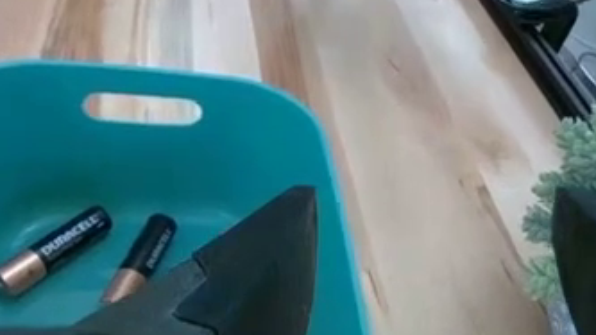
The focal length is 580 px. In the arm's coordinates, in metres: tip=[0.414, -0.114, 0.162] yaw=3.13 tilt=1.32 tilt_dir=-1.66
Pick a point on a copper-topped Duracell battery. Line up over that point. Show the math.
Copper-topped Duracell battery: at (68, 240)
Spot straight below the gripper: below the picture
Gap right in the picture: about -0.105 m
Gap up in the picture: about 0.087 m
Picture right, in the arm's axes = (cos(yaw), sin(yaw)) = (cos(3.13), sin(3.13)) = (-1.000, 0.012)
Picture up, in the arm's axes = (-sin(yaw), cos(yaw)) = (-0.012, -1.000)
Move = gap right * picture right + gap up * picture up = -0.105 * (-1.000, 0.012) + 0.087 * (-0.012, -1.000) = (0.104, -0.088) m
New position = tip + move = (0.414, -0.114) + (0.104, -0.088) = (0.518, -0.202) m
Length of the move = sqrt(0.104^2 + (-0.088)^2) = 0.136 m
Lined up before the move (within 0.02 m)? 0.136 >= 0.02, so no
